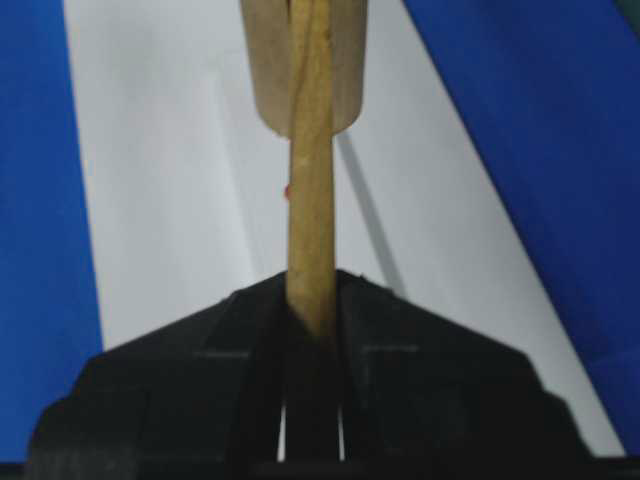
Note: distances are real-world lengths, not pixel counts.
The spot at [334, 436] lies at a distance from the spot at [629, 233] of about 30.7 centimetres.
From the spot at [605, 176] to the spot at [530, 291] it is 10.1 centimetres.
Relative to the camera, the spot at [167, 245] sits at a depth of 34.9 centimetres.
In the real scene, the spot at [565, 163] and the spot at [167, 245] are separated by 24.1 centimetres, point to point.
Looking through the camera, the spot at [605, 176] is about 39.1 centimetres away.
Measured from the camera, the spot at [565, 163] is 39.5 centimetres away.
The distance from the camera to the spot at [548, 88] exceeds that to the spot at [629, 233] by 5.7 centimetres.
